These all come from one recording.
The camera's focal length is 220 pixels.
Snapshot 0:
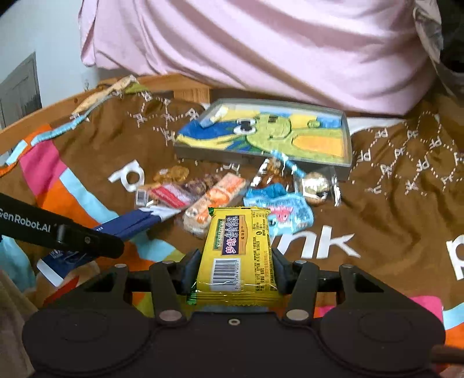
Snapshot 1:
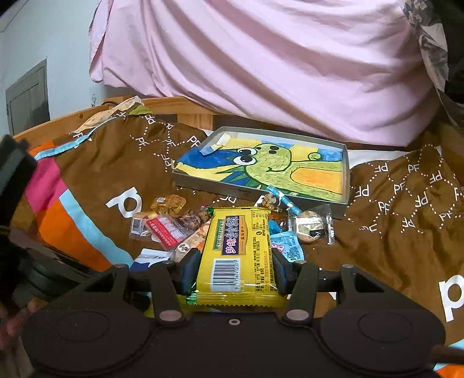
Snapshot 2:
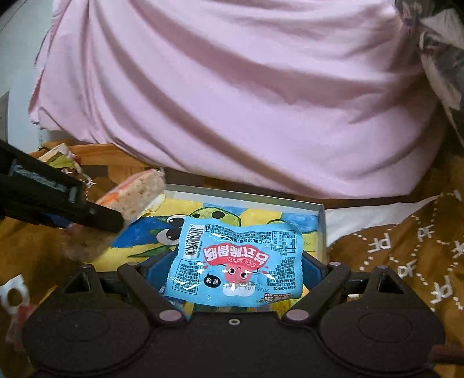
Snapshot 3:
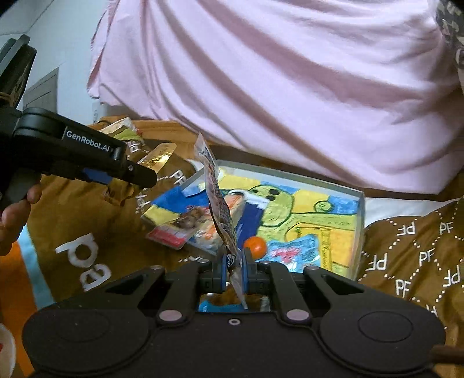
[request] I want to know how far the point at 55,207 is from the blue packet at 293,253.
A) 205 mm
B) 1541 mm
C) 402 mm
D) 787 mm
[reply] C) 402 mm
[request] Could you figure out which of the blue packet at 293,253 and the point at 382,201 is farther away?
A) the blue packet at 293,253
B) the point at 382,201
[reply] B) the point at 382,201
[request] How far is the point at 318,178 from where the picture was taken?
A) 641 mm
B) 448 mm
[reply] B) 448 mm
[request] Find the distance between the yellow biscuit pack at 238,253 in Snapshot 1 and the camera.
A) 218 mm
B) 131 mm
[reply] B) 131 mm
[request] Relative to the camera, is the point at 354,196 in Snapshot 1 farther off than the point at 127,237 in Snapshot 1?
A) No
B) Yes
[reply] B) Yes
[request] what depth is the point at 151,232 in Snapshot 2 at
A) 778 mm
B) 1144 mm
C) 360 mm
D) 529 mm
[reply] C) 360 mm
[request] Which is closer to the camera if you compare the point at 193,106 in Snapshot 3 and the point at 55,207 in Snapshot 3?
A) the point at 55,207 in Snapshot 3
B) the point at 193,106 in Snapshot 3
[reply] A) the point at 55,207 in Snapshot 3
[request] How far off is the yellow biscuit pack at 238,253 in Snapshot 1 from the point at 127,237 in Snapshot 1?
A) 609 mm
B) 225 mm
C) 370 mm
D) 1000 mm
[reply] B) 225 mm
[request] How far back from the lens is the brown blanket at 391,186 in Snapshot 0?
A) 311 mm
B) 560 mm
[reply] A) 311 mm
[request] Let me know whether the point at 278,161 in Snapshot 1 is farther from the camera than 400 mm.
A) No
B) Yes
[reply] B) Yes
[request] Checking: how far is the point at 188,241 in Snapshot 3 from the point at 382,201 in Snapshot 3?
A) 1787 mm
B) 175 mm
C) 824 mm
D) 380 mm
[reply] D) 380 mm
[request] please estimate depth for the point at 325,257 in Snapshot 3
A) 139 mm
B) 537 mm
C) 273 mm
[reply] C) 273 mm
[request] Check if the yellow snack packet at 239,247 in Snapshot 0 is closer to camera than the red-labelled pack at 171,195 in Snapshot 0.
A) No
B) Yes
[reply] B) Yes
